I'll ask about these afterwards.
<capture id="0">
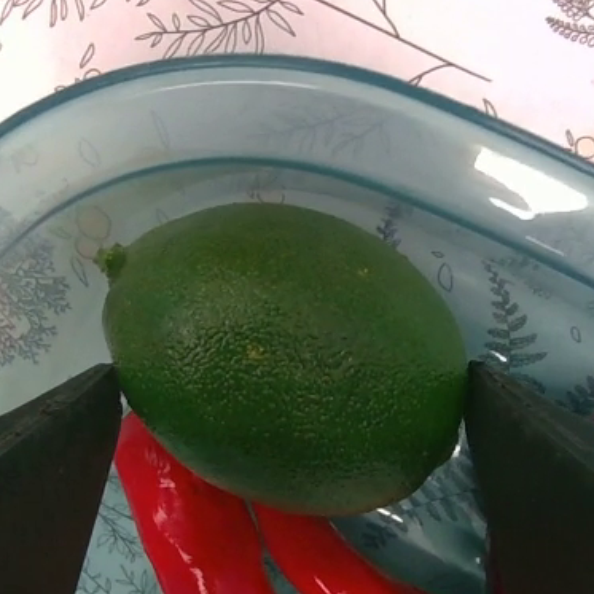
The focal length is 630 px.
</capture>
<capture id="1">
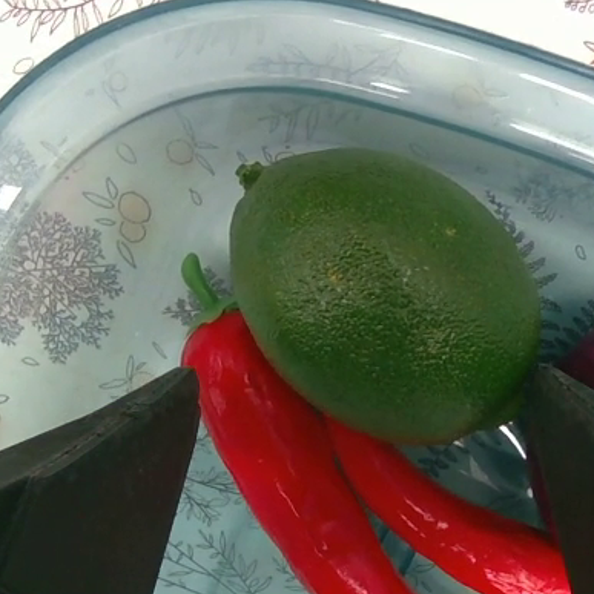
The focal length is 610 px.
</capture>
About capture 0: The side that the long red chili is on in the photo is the left.
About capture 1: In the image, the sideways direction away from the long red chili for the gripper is left.
